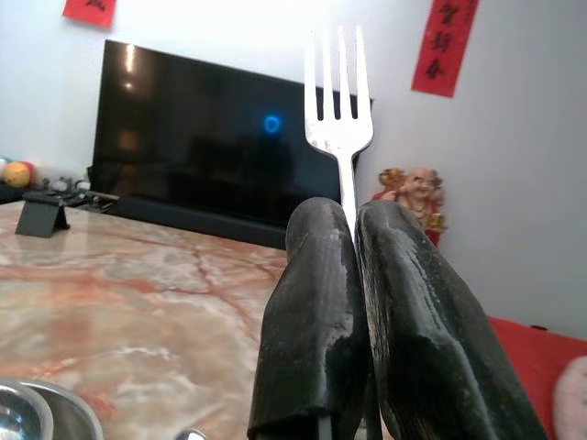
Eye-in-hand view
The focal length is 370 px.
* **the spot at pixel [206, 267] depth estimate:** 710 millimetres
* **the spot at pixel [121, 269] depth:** 626 millimetres
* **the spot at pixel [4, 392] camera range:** 272 millimetres
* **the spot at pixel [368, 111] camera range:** 137 millimetres
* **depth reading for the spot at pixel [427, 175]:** 1435 millimetres
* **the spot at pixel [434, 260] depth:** 67 millimetres
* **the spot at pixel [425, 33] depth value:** 1513 millimetres
